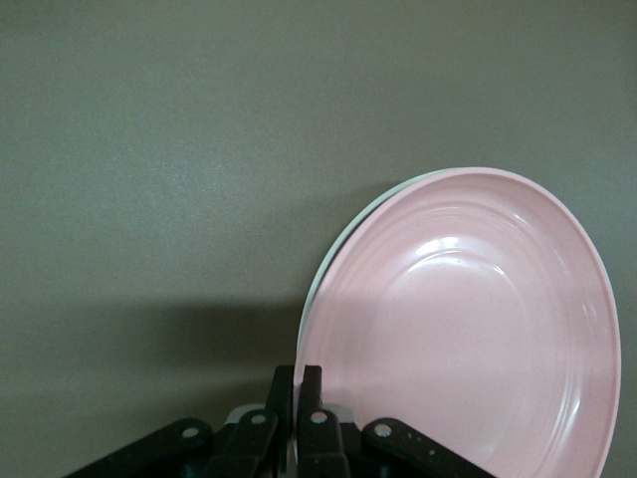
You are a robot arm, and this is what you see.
Give me the range from the camera to the surface at column 406, row 326. Measure in millimeters. Answer in a sentence.
The distance between the camera and the surface at column 406, row 326 comes out to 192 mm.
Can you tell how much farther the camera is from the surface at column 588, row 20 than from the surface at column 302, row 183, in millimeters? Answer in a sentence.
Depth-wise, the surface at column 588, row 20 exceeds the surface at column 302, row 183 by 52 mm.
Can you tell how far the surface at column 494, row 278 is from the camera, in millimeters? Answer in a sentence.
The distance from the camera to the surface at column 494, row 278 is 201 mm.
Estimate depth: the surface at column 219, row 321. Measure in millimeters. Answer in a sentence.
The distance between the lens and the surface at column 219, row 321 is 194 mm.
How far is the surface at column 581, row 350 from where the picture was taken, in millimeters? Answer in a sentence.
The picture puts the surface at column 581, row 350 at a depth of 209 mm.
The surface at column 296, row 122 — depth, in millimeters? Answer in a sentence.
The surface at column 296, row 122 lies at roughly 206 mm from the camera.
